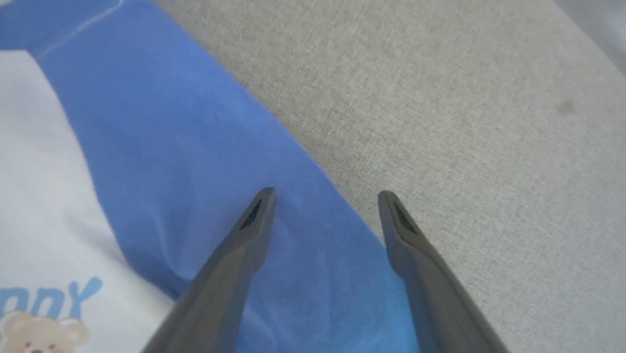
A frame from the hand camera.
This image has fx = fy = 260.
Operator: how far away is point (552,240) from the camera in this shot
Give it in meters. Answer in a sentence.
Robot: In camera coordinates, point (552,240) has a depth of 0.177 meters.
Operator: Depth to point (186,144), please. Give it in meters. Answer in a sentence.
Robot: Seen from the camera, point (186,144) lies at a depth of 0.114 meters.
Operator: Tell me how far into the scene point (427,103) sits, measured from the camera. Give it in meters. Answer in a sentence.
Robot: Seen from the camera, point (427,103) lies at a depth of 0.147 meters.
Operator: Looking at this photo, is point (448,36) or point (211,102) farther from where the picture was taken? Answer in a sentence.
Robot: Between point (448,36) and point (211,102), the object deeper in the scene is point (448,36).
